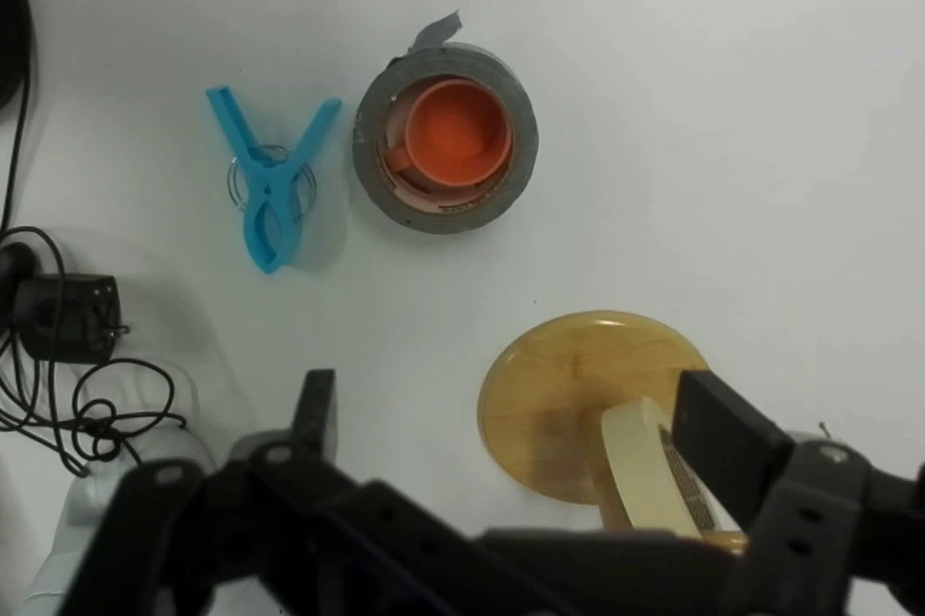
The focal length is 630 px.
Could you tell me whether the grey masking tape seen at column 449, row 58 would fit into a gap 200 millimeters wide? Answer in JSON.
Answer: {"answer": true}
